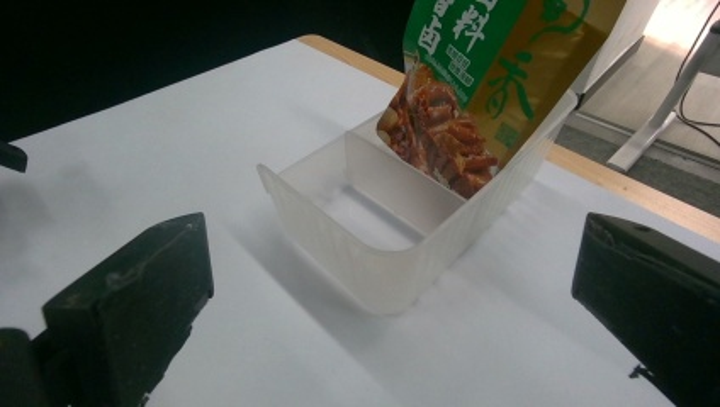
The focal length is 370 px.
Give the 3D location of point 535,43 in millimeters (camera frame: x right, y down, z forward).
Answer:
(99, -90, 206)

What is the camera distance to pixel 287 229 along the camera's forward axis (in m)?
0.299

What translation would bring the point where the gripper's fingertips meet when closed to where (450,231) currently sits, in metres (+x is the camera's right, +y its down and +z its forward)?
(0.046, 0.010, 0.108)

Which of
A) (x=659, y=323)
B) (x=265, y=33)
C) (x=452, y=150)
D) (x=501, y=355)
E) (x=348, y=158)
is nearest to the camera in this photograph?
(x=659, y=323)

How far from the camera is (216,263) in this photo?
0.301 m

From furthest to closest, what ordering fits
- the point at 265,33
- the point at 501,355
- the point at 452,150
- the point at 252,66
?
the point at 265,33 > the point at 252,66 > the point at 452,150 > the point at 501,355

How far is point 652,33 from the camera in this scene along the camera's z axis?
1.972m

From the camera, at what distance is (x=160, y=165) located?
1.279ft

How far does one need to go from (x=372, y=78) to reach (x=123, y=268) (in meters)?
0.483

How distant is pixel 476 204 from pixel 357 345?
12.3cm

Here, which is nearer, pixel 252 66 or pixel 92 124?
pixel 92 124

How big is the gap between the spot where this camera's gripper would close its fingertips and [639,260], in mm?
62

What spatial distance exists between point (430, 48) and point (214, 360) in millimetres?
274

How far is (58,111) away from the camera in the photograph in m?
1.003

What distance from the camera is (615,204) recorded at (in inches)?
13.06

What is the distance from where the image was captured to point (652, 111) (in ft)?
5.129

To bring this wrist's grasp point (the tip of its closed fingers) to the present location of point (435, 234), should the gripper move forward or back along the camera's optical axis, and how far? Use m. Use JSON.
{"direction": "forward", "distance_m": 0.087}

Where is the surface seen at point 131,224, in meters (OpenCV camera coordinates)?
(-0.207, 0.020, 0.334)

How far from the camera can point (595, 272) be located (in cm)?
8.1

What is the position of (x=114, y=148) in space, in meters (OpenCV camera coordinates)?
(-0.275, -0.061, 0.412)

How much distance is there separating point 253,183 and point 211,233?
6.6cm

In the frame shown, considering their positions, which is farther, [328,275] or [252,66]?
[252,66]

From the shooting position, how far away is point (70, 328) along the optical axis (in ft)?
0.169

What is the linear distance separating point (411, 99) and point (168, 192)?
24.9 cm

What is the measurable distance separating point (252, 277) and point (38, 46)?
40.90 inches

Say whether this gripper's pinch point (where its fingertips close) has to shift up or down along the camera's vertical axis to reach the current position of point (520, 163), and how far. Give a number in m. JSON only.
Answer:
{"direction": "up", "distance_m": 0.034}
